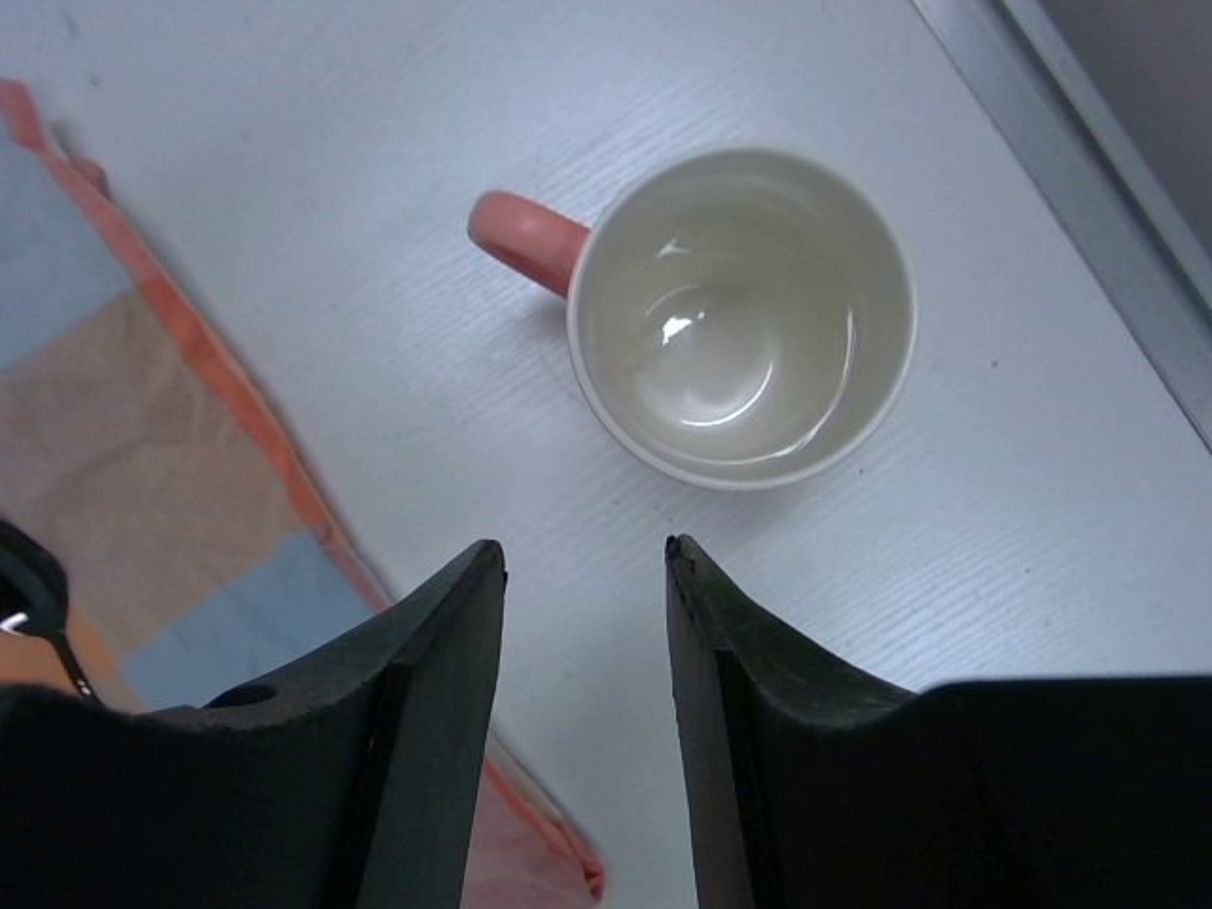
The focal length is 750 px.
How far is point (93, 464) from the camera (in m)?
0.262
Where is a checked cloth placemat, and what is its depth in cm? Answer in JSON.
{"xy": [192, 457], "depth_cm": 26.3}
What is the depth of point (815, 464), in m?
0.174
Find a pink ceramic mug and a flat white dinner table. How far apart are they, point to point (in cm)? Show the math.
Pink ceramic mug: pixel (743, 313), depth ≈ 27.4 cm
Flat white dinner table: pixel (985, 533), depth ≈ 27.8 cm
Difference in the image plane ≈ 12.2 cm
Depth difference = 27.8 - 27.4 = 0.4 cm
Straight-line distance = sqrt(difference in the image plane^2 + depth difference^2) = sqrt(12.2^2 + 0.4^2) = 12.2 cm
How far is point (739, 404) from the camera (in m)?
0.277
